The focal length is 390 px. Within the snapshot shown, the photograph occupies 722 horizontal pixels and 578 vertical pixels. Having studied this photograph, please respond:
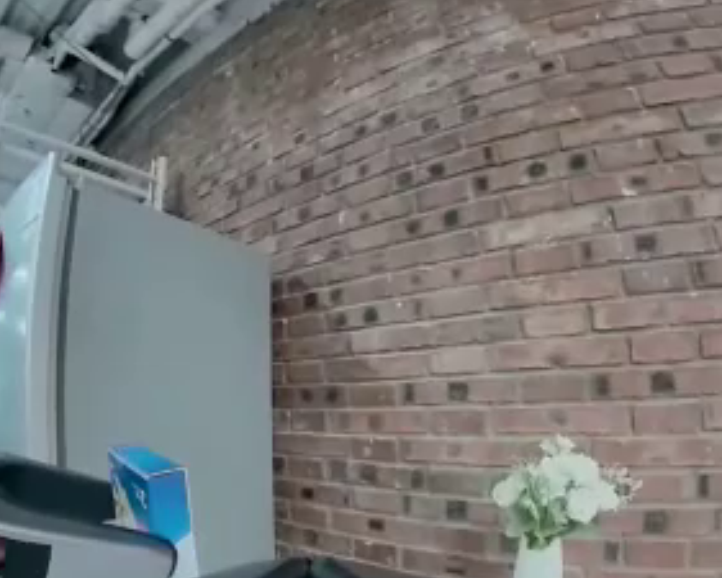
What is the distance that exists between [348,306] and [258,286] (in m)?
0.214

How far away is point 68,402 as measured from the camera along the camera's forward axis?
17.54 inches

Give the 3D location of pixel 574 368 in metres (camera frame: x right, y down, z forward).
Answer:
(0.370, 0.124, 0.630)

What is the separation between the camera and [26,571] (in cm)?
8.8

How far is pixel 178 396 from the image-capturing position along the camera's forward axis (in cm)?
62.9

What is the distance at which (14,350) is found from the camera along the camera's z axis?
43.9cm

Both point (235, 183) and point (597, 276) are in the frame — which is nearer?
point (597, 276)

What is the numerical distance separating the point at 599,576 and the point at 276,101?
1.413 meters

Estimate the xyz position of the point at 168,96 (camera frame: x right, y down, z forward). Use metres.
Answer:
(-0.818, -0.887, 1.588)

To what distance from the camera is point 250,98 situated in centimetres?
124.3

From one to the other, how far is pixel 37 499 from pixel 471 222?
0.786 metres

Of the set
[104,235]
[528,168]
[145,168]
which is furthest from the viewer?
[145,168]

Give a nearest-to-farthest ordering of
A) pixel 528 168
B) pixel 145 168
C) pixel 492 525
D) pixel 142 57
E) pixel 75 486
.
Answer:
pixel 75 486 → pixel 492 525 → pixel 528 168 → pixel 142 57 → pixel 145 168

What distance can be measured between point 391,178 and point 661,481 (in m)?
0.791

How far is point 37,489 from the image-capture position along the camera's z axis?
0.527 ft

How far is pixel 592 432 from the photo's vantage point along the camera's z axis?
588 millimetres

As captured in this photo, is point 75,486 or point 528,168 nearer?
point 75,486

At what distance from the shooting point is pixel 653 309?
1.929 ft

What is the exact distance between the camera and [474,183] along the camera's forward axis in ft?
2.622

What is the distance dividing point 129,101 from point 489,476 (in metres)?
2.242

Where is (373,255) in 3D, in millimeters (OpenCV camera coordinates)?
(29, -75, 879)

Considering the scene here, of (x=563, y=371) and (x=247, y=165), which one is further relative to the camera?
(x=247, y=165)

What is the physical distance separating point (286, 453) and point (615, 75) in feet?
3.584
